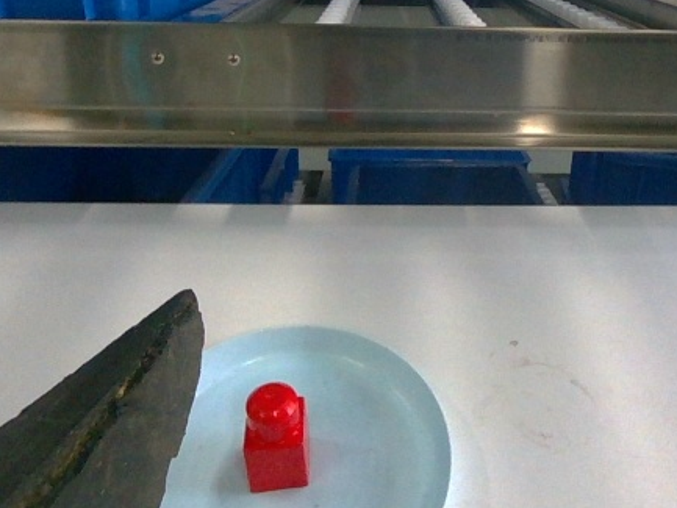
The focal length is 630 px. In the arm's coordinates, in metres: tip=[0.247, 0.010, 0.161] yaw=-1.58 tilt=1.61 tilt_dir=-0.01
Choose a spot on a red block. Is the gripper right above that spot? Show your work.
Red block: pixel (275, 436)
Where the gripper would land: below the image
Offset right in the image ≈ -0.076 m
Offset up in the image ≈ 0.133 m
Image right, in the arm's axes = (cos(yaw), sin(yaw)) = (cos(-1.58), sin(-1.58)) = (-0.009, -1.000)
Image up, in the arm's axes = (-sin(yaw), cos(yaw)) = (1.000, -0.009)
Move = offset right * image right + offset up * image up = -0.076 * (-0.009, -1.000) + 0.133 * (1.000, -0.009) = (0.134, 0.075) m
Target = tip + move = (0.247, 0.010) + (0.134, 0.075) = (0.381, 0.085) m
Length of the move = sqrt(0.134^2 + 0.075^2) = 0.154 m
Lined up (within 0.02 m)? 0.154 >= 0.02, so no
